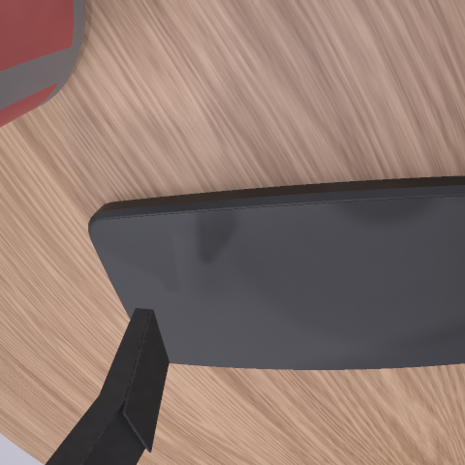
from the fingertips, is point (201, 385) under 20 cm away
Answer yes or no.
Yes
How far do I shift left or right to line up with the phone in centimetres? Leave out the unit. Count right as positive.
-0.7
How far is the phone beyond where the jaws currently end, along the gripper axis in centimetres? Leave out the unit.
1.7
